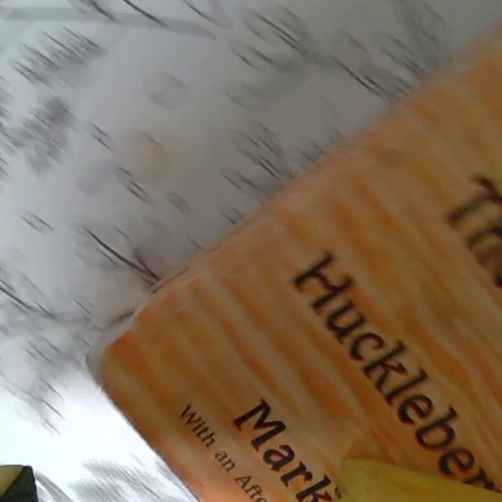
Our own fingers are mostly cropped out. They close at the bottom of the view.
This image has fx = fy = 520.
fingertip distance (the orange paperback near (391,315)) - 2 in
